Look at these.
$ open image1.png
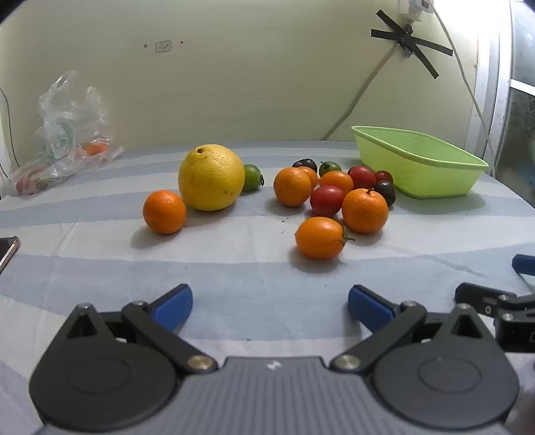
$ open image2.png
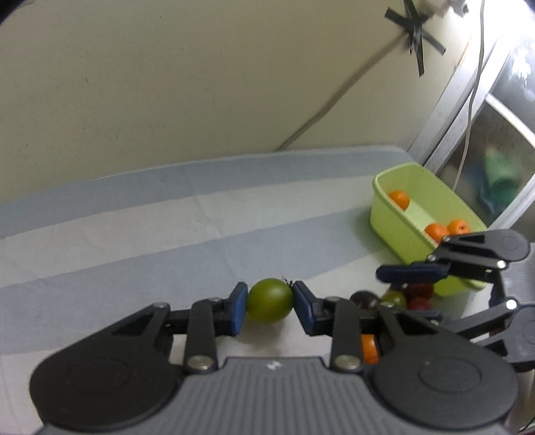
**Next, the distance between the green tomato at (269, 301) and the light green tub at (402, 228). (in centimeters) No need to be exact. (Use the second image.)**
17 centimeters

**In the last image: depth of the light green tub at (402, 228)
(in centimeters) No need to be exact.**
23 centimeters

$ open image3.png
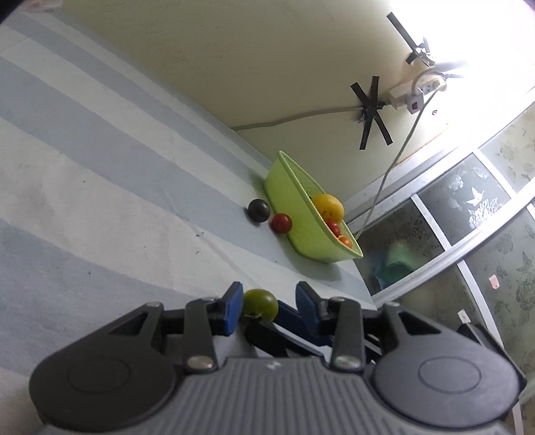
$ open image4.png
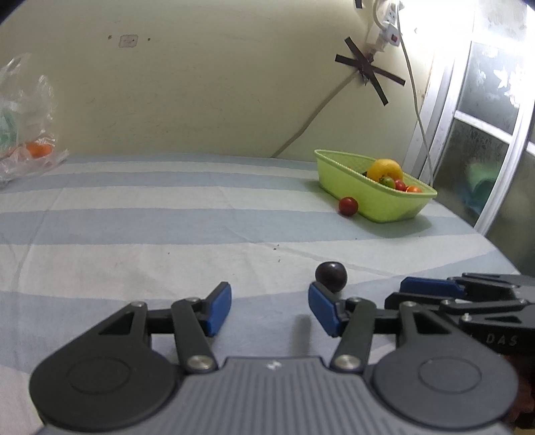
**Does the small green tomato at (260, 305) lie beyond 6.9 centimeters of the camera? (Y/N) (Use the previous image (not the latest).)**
Y

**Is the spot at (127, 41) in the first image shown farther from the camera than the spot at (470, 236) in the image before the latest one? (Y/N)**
N

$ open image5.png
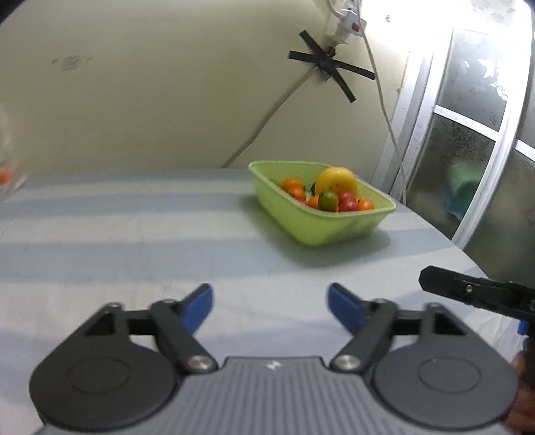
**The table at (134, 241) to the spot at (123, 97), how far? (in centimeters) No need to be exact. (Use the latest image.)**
30 centimeters

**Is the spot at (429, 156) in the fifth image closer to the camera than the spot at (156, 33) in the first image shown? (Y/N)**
N

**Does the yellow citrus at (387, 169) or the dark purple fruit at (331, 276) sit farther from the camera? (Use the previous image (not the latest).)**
The yellow citrus

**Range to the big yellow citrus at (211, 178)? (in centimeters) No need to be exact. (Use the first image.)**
21 centimeters

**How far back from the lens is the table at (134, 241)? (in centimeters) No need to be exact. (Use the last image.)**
25 centimeters

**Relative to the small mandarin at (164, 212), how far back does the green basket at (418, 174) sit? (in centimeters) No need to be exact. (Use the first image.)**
5 centimeters

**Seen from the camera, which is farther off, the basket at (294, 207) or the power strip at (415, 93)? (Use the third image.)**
The power strip

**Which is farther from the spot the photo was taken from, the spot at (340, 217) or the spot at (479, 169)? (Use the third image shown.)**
The spot at (479, 169)

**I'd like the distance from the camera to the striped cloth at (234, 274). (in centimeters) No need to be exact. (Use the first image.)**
17 centimeters

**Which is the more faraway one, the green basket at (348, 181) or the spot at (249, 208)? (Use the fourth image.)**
The green basket at (348, 181)

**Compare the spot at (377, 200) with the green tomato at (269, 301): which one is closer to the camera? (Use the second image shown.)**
The green tomato at (269, 301)

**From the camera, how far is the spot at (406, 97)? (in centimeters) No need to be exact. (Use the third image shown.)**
44 centimeters

